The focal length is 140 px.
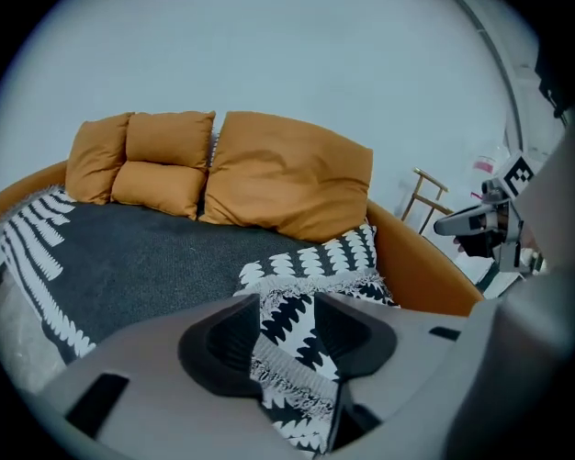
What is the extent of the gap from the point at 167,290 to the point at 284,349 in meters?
0.202

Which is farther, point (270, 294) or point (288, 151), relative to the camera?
point (288, 151)

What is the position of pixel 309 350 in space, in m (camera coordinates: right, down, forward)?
(0.031, 0.173, 0.163)

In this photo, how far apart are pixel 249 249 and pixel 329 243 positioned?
7.41 inches

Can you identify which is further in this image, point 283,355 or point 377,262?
point 377,262

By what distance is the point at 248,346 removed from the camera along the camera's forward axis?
0.252ft

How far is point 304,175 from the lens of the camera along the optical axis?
0.367 metres

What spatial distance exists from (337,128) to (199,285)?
66.4cm

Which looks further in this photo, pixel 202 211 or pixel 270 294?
pixel 202 211

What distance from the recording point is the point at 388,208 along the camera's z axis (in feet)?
2.271

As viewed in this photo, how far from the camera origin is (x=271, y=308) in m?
0.197

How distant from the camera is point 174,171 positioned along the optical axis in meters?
0.329

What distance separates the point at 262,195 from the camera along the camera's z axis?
1.164 feet

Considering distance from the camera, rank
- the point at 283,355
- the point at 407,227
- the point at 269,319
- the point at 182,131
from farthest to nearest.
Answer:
1. the point at 407,227
2. the point at 182,131
3. the point at 269,319
4. the point at 283,355

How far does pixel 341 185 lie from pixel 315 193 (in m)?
0.085

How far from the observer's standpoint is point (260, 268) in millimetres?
250

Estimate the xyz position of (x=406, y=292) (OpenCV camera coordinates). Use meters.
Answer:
(0.305, 0.161, 0.276)

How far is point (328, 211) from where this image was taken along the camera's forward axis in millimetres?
378

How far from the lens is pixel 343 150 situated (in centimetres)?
36.7

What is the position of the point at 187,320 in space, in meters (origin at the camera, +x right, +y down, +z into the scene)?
(-0.044, 0.041, 0.048)

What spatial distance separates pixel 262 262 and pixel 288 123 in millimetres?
377

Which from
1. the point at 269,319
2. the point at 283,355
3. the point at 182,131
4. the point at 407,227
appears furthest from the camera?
the point at 407,227

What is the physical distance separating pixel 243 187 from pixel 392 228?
0.457 meters
